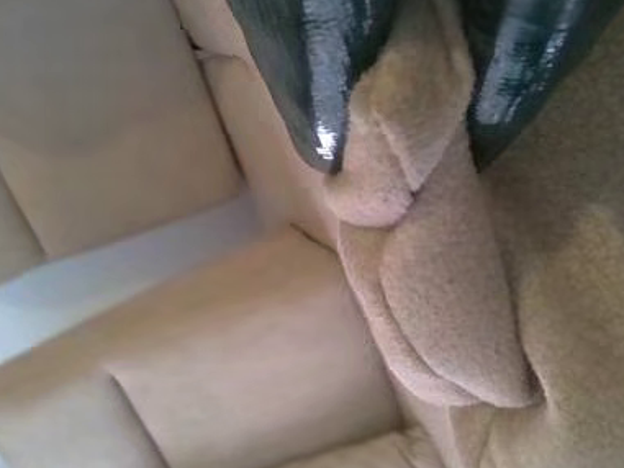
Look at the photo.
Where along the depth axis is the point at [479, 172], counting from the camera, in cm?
8.9 centimeters.

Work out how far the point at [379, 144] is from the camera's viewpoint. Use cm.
7.3 centimeters.

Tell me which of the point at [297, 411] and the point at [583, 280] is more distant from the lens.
The point at [297, 411].

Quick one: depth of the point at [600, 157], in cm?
9.2 centimeters.

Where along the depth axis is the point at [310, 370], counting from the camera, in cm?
93.3 centimeters.

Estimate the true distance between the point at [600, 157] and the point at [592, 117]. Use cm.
0.6 centimeters.

